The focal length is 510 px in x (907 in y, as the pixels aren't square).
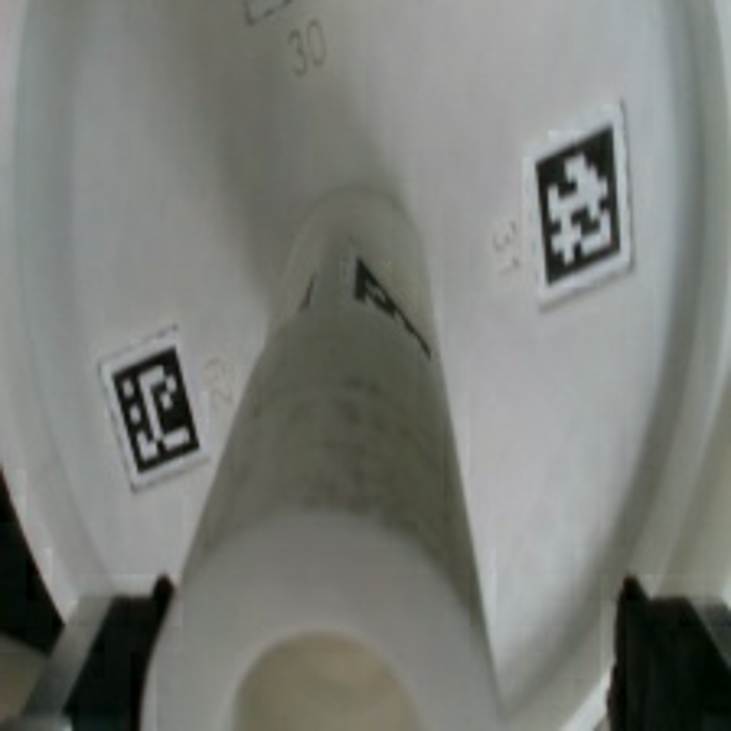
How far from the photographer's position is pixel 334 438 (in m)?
0.062

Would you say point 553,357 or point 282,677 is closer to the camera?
point 282,677

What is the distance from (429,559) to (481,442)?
0.340ft

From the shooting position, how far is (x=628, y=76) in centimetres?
13.2

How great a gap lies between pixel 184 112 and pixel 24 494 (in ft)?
0.254

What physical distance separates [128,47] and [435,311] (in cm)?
9.0

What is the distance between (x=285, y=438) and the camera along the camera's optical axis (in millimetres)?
63

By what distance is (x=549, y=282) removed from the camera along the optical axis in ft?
0.475

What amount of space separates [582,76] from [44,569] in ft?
0.554

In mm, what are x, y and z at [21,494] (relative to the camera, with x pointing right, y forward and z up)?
(-100, 147, -22)

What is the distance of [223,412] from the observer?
15.5 centimetres

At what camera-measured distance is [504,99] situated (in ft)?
0.441

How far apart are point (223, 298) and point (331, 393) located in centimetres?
8.8

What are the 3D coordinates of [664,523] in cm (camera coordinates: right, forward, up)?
(8.6, 15.2, -2.7)

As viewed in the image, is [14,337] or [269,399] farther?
[14,337]

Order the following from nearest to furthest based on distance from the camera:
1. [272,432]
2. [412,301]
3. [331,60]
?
[272,432]
[412,301]
[331,60]

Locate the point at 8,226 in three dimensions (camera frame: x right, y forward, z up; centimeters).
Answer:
(-9.7, 13.7, 2.0)

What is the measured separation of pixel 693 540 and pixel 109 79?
0.568 feet

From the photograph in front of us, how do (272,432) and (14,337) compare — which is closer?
(272,432)

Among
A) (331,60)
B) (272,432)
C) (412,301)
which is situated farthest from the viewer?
(331,60)

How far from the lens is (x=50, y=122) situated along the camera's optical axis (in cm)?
13.6

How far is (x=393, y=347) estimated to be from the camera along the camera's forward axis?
0.271 feet

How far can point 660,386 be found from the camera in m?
0.149
